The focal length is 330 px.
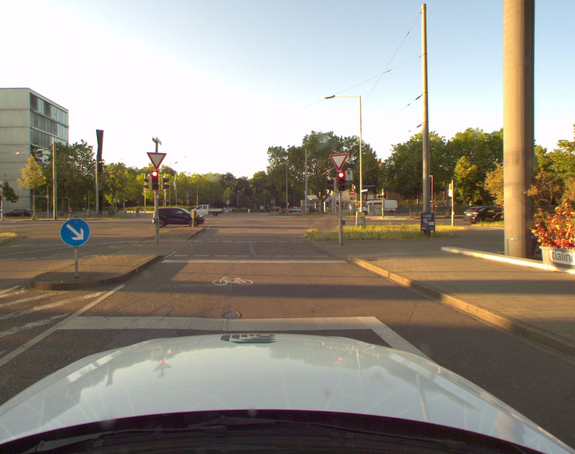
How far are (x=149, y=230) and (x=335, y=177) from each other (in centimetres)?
4891

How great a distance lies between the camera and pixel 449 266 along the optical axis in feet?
28.7

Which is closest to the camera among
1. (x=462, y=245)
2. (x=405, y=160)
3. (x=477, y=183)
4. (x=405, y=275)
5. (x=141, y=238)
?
(x=405, y=275)

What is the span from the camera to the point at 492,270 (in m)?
8.24

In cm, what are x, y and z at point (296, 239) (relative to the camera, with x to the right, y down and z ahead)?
(35, 62, 1734)

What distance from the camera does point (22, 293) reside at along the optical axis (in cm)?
580

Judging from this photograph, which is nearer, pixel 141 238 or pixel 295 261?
pixel 295 261

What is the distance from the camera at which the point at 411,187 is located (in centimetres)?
6507

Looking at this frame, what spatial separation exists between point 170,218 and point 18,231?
10246 mm

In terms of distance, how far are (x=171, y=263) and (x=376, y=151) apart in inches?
2235

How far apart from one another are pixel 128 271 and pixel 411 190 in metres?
61.9

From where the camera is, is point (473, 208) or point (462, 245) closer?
point (462, 245)

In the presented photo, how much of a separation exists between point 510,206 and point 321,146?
56488 mm

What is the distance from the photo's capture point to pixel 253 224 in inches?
1124

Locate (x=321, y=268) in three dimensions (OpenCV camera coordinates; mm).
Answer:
(830, 1063, 9078)

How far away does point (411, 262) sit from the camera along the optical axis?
943cm

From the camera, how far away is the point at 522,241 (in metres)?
10.2

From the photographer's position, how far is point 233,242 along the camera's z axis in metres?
15.5

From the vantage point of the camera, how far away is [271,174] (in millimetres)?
66503

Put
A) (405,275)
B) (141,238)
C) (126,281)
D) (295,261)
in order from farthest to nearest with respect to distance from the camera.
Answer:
(141,238) > (295,261) > (405,275) > (126,281)

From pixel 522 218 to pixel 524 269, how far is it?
2448 mm

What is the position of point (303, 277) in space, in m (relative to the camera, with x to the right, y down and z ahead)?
(0.30, 1.14, 7.76)

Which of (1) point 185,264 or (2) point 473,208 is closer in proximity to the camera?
(1) point 185,264
